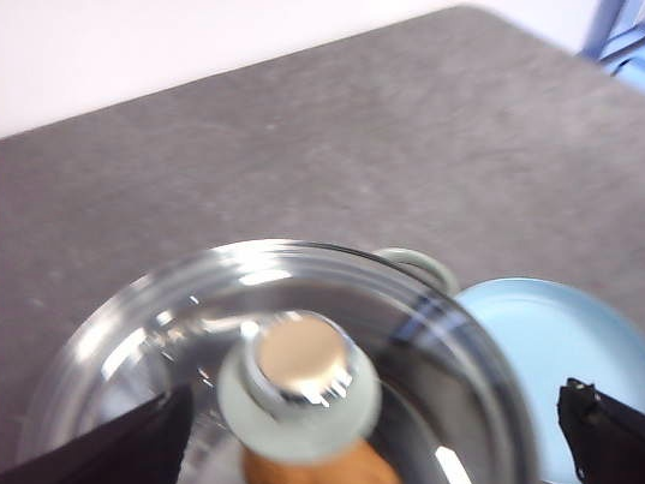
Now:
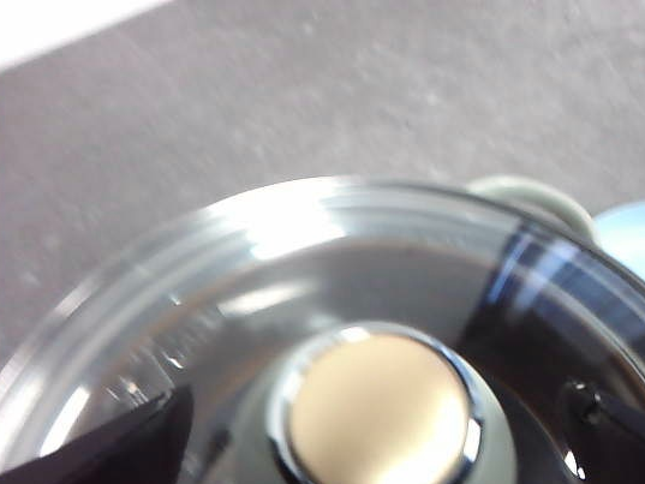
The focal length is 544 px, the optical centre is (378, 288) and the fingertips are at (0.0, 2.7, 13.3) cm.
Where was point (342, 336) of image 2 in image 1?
[288, 316]
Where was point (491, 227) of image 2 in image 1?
[387, 279]
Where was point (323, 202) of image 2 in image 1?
[277, 252]
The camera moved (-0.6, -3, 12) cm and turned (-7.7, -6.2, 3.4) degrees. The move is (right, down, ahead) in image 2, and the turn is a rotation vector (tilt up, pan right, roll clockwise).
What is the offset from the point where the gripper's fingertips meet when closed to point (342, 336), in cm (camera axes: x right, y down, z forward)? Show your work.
Same point in image 1: (288, 316)
Lens distortion: small
Corrected for the turn = (288, 316) rotated by (7.7, 6.2, -3.4) degrees = (347, 246)
Shift in y = 246 - 336 = -90 px
Pixels from centre = 246 - 288 = -42 px
Depth = (focal length × move down - pixels from centre × move ahead) / shift = (544 × (-3) - (-42) × 12) / (-90) = (-1632 - (-504)) / (-90) = -1128 / (-90) = 12.5 cm
Right of the camera = (x - centre x) × depth / focal length = (342 - 378) × 12.5 / 544 = -0.8 cm
Down from the camera = (y - centre y) × depth / focal length = (336 - 288) × 12.5 / 544 = 1.1 cm
From the fingertips = (right, down, depth) - fingertips = (-0.8, 1.1, 12.5) - (0.0, 2.7, 13.3) = (-0.8, -1.6, -0.8) cm
Would the fingertips close on that exact spot? maybe
